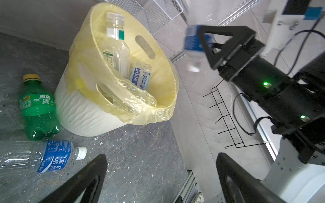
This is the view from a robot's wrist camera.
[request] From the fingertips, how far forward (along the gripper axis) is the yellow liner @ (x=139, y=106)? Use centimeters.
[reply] Approx. 10.5 cm
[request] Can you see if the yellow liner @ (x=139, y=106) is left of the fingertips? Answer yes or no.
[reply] Yes
